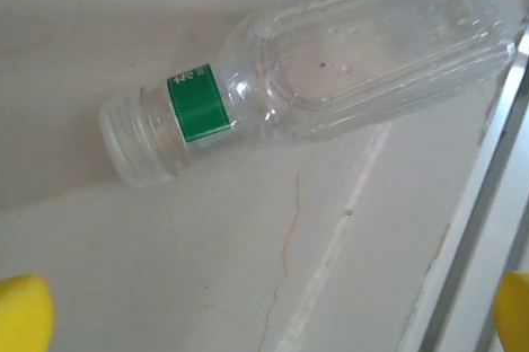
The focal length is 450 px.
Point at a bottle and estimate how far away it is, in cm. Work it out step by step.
Position in the image: (322, 82)
Endpoints: (105, 143), (494, 5)
Span in pixels = √((494 − 105)² + (143 − 5)²) = 413 px
Physical span ≈ 16.5 cm
Distance = focal length × physical span / span in pixels = 450 × 16.5 / 413 = 18.0 cm
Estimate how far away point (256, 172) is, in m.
0.216
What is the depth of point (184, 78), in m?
0.177
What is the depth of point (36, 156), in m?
0.197
